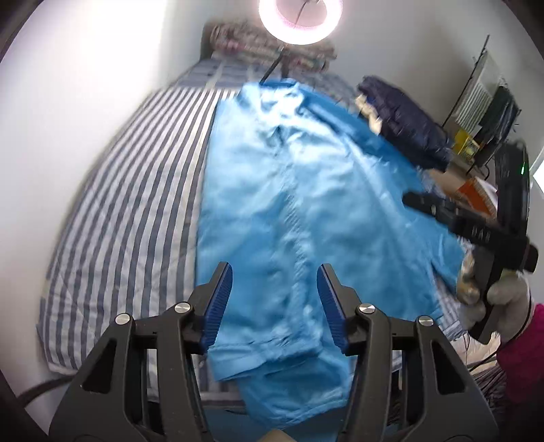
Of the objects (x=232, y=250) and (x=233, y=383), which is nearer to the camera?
(x=233, y=383)

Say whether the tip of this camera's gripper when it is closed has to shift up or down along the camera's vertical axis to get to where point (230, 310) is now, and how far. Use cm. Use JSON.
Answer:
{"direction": "down", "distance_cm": 6.5}

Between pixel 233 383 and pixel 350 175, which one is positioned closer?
pixel 233 383

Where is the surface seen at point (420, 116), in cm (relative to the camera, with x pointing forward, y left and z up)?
(49.6, -47.5, 32.4)

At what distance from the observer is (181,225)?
0.263m

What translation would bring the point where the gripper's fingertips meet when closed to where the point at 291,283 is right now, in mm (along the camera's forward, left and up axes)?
(110, -22, -44)

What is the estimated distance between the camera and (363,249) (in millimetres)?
306

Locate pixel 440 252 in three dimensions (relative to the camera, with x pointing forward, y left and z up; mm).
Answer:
(357, -378, -79)

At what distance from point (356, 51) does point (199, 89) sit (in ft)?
4.773

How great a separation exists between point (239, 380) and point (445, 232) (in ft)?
1.790

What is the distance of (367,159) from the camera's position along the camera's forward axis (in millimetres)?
467

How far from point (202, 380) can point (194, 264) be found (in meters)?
0.139

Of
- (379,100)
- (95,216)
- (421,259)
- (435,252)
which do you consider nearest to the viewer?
(95,216)

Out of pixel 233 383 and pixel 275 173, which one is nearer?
pixel 233 383

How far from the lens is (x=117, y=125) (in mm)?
364

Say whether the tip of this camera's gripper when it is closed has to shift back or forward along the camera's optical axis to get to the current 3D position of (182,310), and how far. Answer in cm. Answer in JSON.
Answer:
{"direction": "back", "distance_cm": 5.8}

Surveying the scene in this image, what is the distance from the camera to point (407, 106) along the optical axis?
49.6cm

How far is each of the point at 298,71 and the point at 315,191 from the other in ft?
3.402

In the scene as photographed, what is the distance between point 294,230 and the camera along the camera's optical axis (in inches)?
11.34

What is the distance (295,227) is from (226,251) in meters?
0.101

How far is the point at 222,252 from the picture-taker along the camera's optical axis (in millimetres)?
242

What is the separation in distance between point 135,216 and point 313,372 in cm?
29.7

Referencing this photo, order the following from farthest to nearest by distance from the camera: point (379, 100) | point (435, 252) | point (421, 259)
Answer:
point (379, 100) > point (435, 252) > point (421, 259)

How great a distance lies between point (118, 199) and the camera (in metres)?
0.255

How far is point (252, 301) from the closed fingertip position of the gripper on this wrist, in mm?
107

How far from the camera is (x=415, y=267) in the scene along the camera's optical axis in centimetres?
27.6

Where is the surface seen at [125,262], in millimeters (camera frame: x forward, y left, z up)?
(210, 182, -57)
